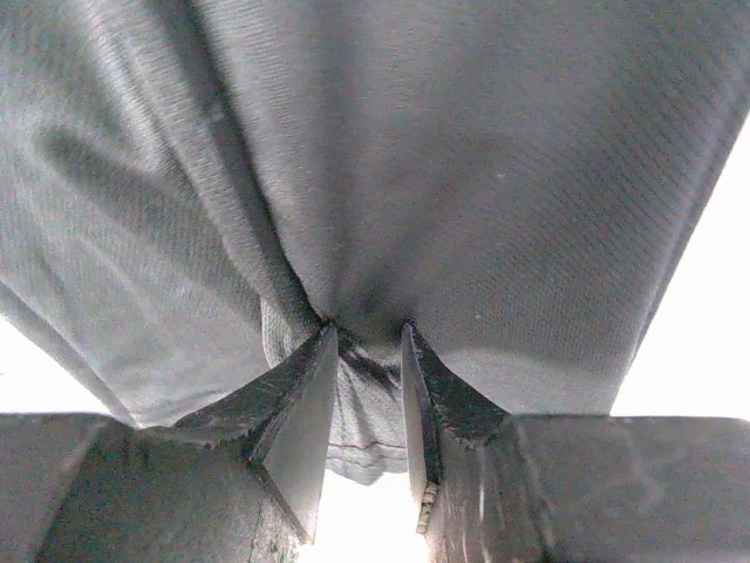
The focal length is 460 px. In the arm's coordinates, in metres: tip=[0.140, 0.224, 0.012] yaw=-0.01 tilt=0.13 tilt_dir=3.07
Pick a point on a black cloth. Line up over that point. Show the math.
Black cloth: at (236, 173)
Going straight down, the gripper lands at: (368, 336)
Offset right in the picture ~ -0.029 m
Offset up in the picture ~ 0.062 m
Picture right, in the arm's axes = (cos(yaw), sin(yaw)) = (cos(-0.01), sin(-0.01)) = (1.000, -0.010)
Picture up, in the arm's axes = (-sin(yaw), cos(yaw)) = (0.010, 1.000)
Move = offset right * picture right + offset up * picture up = -0.029 * (1.000, -0.010) + 0.062 * (0.010, 1.000) = (-0.028, 0.062) m
Target = tip + move = (0.140, 0.224) + (-0.028, 0.062) = (0.112, 0.286) m
Distance to move = sqrt((-0.028)**2 + 0.062**2) = 0.068 m
Lined up to begin with (within 0.02 m)? 0.068 >= 0.02, so no
